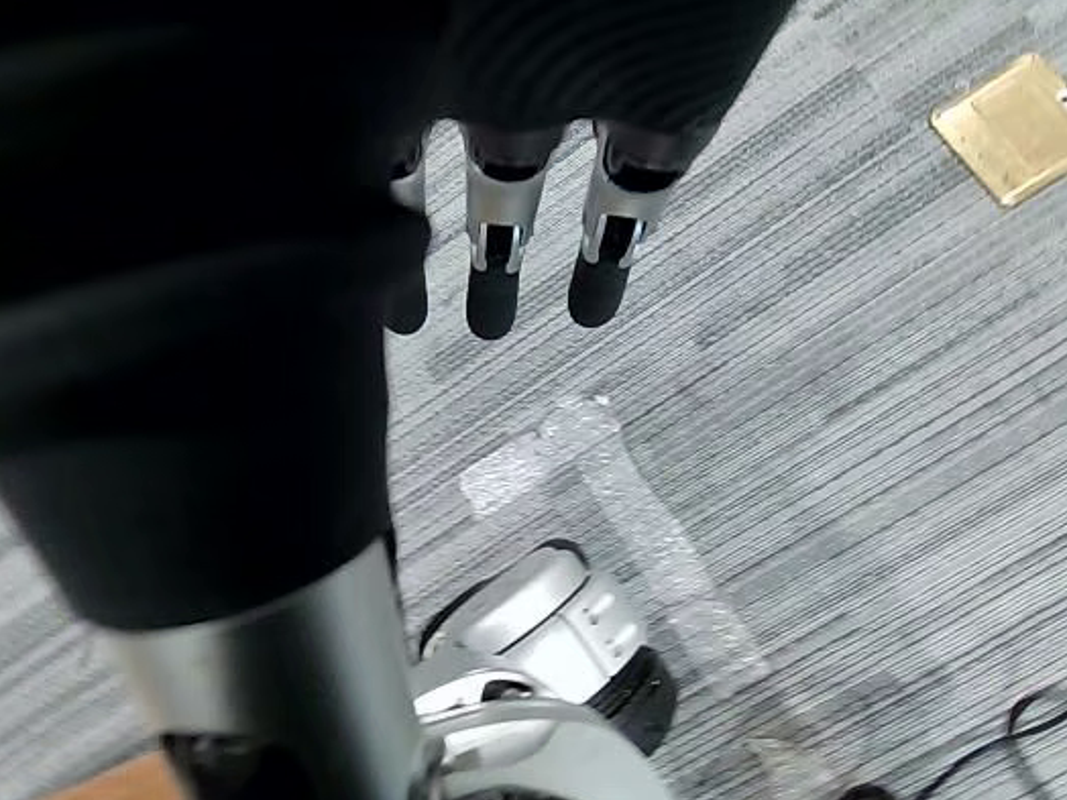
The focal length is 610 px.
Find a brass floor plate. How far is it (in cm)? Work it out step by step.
Pixel: (1019, 123)
Edge pixels: (989, 77), (1054, 181)
Size in pixels = √((1054 - 989)² + (181 - 77)²) = 123 px
Physical size ≈ 12.9 cm
Distance from the camera = focal length · physical size / size in pixels = 610 · 12.9 / 123 = 64.0 cm
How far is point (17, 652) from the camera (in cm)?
81.9
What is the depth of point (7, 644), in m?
0.82
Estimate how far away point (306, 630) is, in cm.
9.5
